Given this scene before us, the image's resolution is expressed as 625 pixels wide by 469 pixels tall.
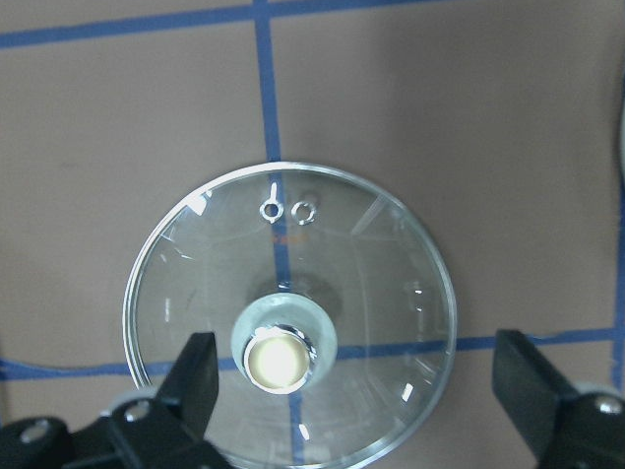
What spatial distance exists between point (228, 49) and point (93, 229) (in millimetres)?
157

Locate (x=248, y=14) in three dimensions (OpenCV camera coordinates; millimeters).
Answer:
(-42, -145, 303)

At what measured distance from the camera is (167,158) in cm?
32.1

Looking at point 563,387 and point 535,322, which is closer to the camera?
point 563,387

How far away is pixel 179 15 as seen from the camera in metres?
0.305

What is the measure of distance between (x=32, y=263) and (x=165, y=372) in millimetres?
125

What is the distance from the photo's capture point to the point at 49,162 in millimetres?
325

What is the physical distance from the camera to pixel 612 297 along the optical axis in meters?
0.324

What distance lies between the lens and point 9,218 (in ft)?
1.090

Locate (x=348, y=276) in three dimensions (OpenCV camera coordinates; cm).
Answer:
(2.6, 3.0, 33.0)

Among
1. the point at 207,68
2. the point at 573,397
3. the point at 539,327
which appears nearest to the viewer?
the point at 573,397

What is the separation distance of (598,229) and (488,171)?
3.47 inches

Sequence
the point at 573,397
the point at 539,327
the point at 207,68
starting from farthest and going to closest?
1. the point at 539,327
2. the point at 207,68
3. the point at 573,397

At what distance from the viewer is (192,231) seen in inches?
12.93

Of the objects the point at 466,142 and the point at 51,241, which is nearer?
the point at 466,142

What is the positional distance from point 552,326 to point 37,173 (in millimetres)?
382

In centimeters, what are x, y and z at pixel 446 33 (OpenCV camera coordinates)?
(8.8, -13.2, 30.0)

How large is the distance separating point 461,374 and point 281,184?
7.54 inches

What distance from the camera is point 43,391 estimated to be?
0.353 meters

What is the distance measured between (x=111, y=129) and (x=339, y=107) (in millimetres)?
157

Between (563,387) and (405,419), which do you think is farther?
(405,419)

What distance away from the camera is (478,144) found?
1.021ft

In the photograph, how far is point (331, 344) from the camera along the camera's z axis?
12.23 inches
